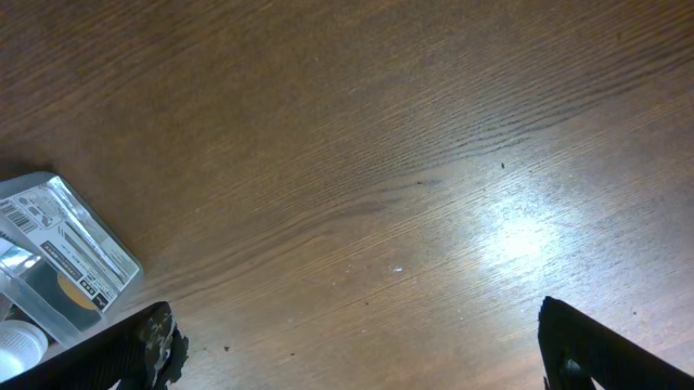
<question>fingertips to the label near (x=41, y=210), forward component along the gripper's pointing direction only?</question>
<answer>Around 128 mm forward.</answer>
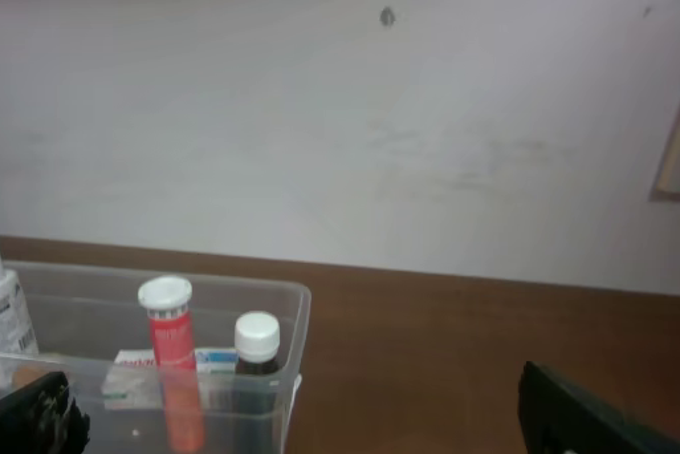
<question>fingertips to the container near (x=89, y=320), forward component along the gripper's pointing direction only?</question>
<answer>Around 278 mm forward.</answer>
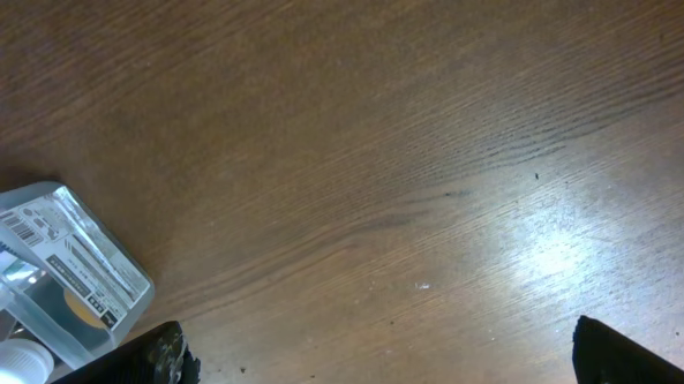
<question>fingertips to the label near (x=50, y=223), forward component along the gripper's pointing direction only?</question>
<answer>Around 131 mm forward.</answer>
